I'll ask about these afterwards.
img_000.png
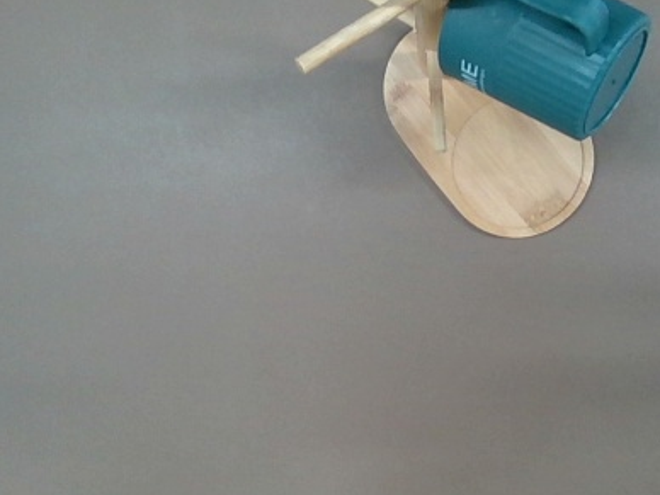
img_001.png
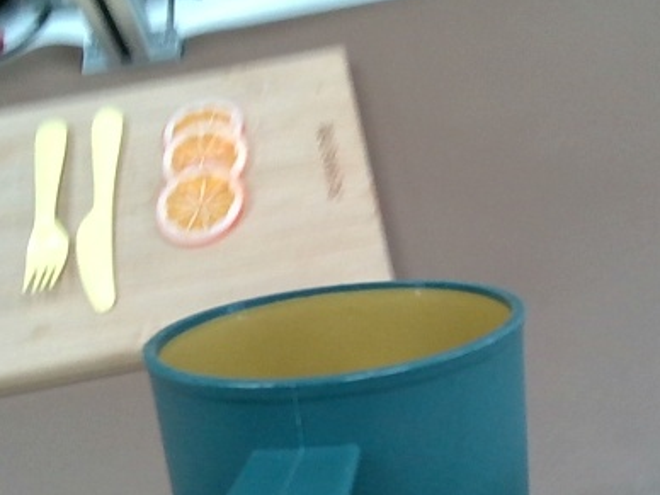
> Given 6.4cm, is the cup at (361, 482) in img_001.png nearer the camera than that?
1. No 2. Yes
1. No
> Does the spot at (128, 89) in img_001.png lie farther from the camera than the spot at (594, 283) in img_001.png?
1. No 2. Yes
2. Yes
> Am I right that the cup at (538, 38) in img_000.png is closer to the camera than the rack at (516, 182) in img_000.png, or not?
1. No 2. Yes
2. Yes
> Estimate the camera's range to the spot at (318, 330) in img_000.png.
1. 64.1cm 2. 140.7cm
1. 64.1cm
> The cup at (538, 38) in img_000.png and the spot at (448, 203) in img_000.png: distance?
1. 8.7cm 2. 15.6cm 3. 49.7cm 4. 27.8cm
4. 27.8cm
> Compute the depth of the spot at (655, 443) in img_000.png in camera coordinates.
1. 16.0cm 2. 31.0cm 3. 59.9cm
3. 59.9cm
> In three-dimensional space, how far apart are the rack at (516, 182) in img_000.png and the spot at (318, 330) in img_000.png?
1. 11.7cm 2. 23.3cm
2. 23.3cm
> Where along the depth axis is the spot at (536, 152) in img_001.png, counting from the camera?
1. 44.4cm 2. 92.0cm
1. 44.4cm
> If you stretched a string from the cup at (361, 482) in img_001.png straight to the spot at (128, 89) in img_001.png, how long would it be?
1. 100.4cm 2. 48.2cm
2. 48.2cm
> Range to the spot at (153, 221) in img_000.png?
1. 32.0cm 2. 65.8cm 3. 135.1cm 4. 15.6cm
2. 65.8cm
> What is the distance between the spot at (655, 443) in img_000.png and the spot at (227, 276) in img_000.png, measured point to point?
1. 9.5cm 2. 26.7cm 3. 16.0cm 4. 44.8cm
4. 44.8cm
